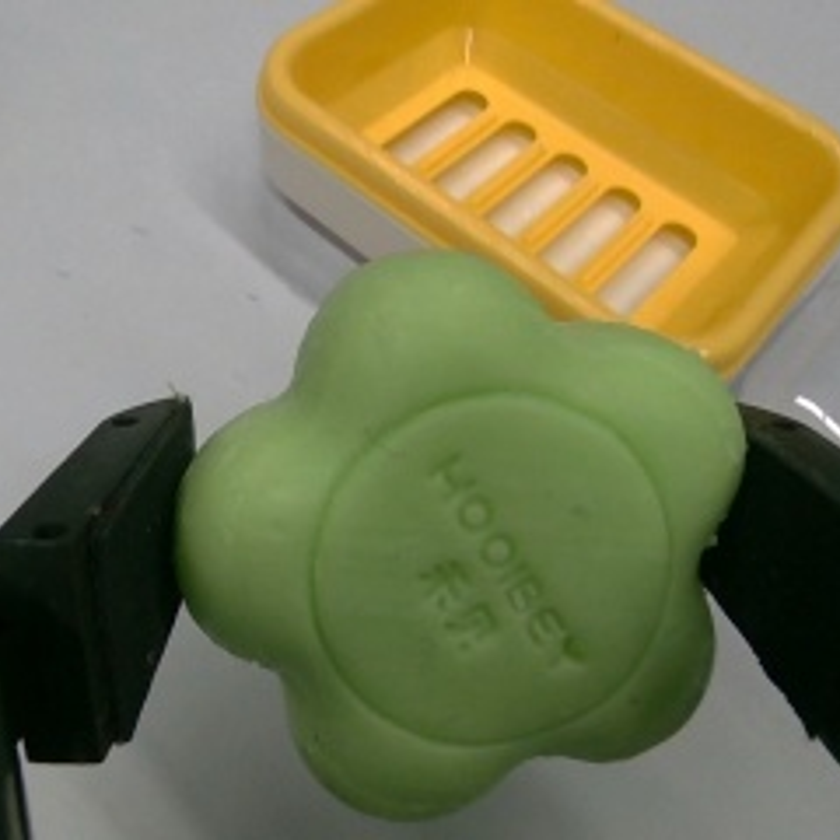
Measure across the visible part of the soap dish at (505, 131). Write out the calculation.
Actual span ~ 13.5 cm
Opposite edges: (268, 56), (836, 244)
Span in pixels = sqrt((836 - 268)**2 + (244 - 56)**2) = 598 px
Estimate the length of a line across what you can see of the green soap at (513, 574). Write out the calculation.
Actual span ~ 5.7 cm
Opposite edges: (212, 445), (707, 658)
Span in pixels = sqrt((707 - 212)**2 + (658 - 445)**2) = 539 px
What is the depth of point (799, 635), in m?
0.077
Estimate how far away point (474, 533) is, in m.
0.073
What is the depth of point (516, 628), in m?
0.076
